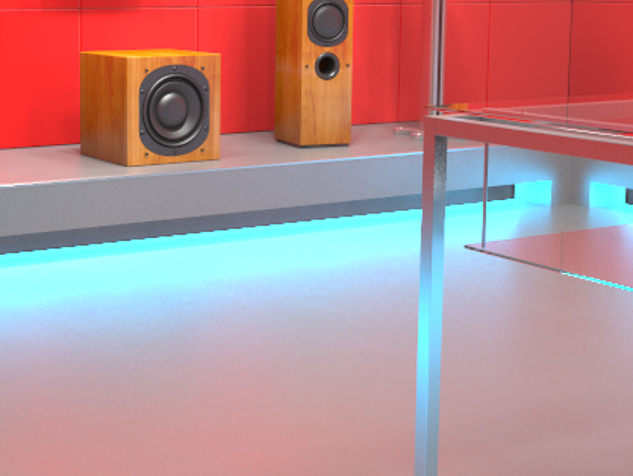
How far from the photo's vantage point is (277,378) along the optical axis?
2.98 metres

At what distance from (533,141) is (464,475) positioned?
2.81ft

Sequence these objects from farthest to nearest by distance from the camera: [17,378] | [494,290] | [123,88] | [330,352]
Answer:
[123,88] > [494,290] > [330,352] > [17,378]

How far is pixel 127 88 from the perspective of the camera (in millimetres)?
4305

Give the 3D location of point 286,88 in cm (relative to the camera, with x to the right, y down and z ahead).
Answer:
(-11, -55, 495)

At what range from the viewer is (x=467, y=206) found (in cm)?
522

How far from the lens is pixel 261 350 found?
3.19 m

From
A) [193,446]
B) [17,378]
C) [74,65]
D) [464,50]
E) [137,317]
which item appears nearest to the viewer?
[193,446]

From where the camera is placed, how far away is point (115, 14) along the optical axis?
4911 millimetres

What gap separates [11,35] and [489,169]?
1.82 m

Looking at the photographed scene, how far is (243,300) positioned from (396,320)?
0.43m

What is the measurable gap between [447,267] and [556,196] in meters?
1.27

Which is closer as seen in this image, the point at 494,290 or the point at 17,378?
the point at 17,378

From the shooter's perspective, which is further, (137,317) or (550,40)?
(550,40)

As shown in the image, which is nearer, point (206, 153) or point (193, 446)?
point (193, 446)

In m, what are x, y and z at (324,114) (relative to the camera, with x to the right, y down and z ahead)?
(0.03, -0.45, 4.90)

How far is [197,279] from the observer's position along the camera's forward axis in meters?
3.89

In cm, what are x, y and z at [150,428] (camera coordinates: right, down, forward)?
(-32, 37, 263)

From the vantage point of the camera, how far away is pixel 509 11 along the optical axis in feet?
19.9

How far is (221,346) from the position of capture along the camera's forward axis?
321 centimetres

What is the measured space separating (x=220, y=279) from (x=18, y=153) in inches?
44.4

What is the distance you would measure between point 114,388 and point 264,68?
8.79 feet

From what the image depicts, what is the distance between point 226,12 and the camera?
17.0 feet
